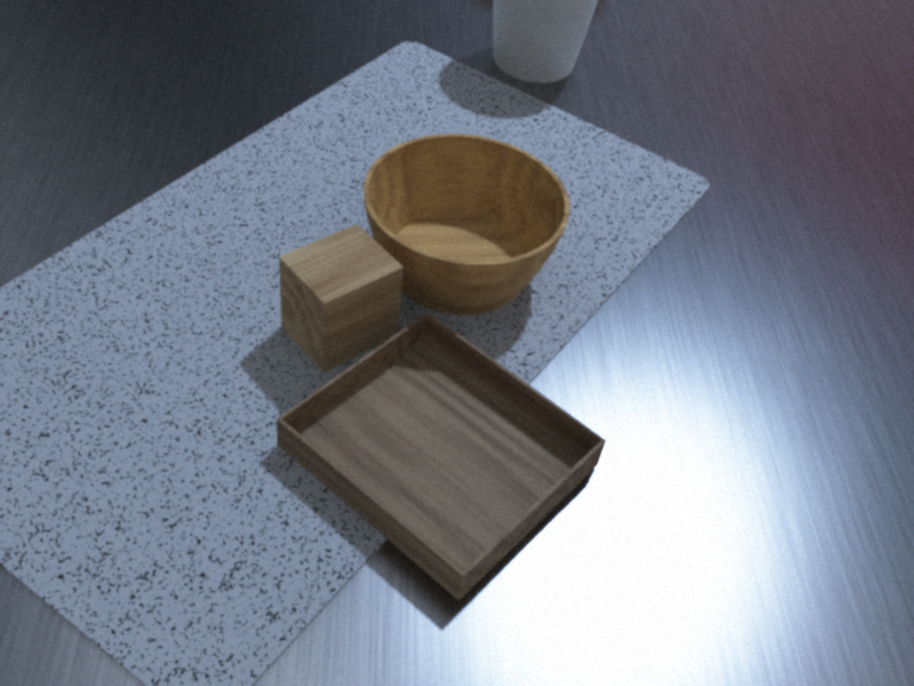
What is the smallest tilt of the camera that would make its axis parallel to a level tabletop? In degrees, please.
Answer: ~46 deg
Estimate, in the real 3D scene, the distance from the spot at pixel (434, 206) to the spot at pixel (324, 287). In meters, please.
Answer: ~0.125 m
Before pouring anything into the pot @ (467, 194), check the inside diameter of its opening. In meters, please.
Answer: ~0.099 m
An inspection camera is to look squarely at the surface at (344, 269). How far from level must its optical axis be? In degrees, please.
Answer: ~90 deg
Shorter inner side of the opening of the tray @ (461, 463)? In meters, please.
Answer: ~0.093 m
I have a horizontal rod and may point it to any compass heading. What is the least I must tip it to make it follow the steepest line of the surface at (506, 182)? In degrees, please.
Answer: ~74 deg
